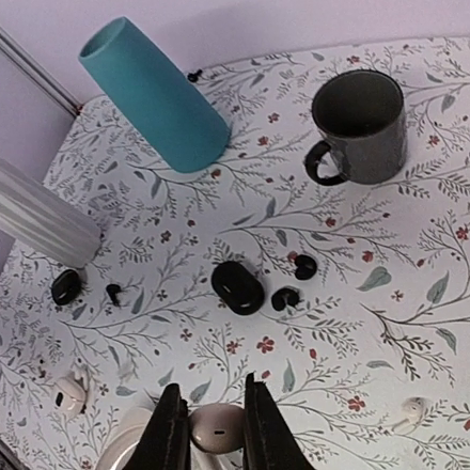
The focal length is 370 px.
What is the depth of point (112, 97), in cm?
39.8
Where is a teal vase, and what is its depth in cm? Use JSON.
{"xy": [152, 93], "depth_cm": 38.9}
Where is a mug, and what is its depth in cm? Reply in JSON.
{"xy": [358, 107], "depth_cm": 35.1}
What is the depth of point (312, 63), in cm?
49.3
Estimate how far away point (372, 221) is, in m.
0.340
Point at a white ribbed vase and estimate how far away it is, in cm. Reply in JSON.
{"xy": [8, 198], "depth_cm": 39.6}
